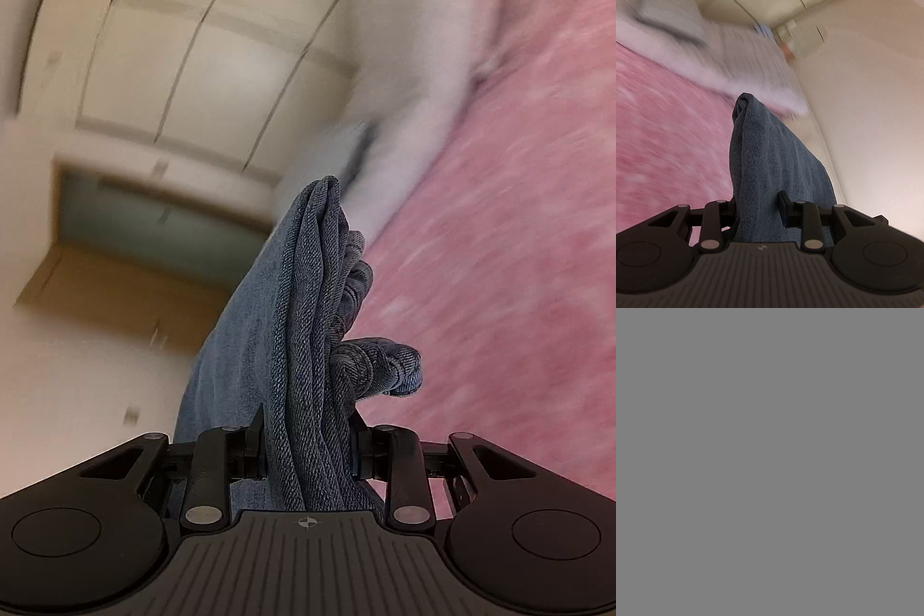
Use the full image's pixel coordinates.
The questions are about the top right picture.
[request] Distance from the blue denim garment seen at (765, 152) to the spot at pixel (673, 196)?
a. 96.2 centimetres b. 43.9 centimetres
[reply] b. 43.9 centimetres
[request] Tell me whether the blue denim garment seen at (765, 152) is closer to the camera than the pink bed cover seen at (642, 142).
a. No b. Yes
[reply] b. Yes
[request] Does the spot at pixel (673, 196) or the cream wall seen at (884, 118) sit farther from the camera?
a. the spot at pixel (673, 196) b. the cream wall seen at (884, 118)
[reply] b. the cream wall seen at (884, 118)
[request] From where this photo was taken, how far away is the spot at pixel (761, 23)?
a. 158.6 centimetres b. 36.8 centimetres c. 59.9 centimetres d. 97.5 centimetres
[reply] a. 158.6 centimetres
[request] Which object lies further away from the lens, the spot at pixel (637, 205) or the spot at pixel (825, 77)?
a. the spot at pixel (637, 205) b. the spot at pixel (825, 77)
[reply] b. the spot at pixel (825, 77)
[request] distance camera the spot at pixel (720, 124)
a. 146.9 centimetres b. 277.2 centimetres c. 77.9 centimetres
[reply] c. 77.9 centimetres
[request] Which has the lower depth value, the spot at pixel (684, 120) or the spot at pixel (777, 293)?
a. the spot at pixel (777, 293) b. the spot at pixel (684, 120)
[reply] a. the spot at pixel (777, 293)
